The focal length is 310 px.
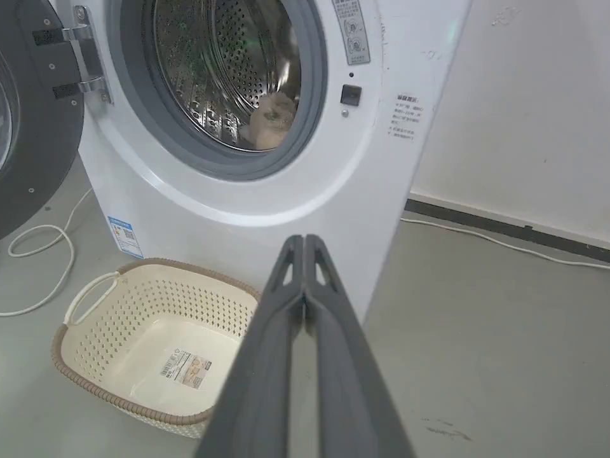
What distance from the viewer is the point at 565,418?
0.56m

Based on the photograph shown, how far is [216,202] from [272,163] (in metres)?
0.15

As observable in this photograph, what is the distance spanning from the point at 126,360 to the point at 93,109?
0.46 m

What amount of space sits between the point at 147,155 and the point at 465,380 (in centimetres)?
73.9

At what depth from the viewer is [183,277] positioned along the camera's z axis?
1.942ft

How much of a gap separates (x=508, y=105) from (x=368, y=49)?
0.61 metres

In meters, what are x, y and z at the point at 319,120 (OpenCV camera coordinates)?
(0.019, -0.142, 0.406)

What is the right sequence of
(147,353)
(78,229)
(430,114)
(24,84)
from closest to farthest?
(430,114) < (24,84) < (147,353) < (78,229)

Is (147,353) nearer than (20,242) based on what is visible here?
Yes

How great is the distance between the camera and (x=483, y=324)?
2.340ft

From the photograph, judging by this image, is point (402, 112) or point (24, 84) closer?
point (402, 112)

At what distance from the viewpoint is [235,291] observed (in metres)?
0.56

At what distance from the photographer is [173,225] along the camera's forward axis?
612 millimetres

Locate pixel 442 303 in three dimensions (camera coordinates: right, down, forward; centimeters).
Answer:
(33.0, 17.8, 75.1)

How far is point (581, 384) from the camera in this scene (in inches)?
24.14

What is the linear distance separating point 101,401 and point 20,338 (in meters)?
0.25

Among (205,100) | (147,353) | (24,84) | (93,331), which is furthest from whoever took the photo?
(205,100)

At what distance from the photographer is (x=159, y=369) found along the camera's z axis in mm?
569

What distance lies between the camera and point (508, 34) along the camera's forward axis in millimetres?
677

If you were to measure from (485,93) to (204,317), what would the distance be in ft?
2.75

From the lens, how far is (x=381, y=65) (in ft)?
1.11

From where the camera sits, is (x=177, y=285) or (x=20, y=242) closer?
(x=177, y=285)

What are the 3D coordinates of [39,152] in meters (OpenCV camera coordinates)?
(-0.402, -0.116, 0.446)
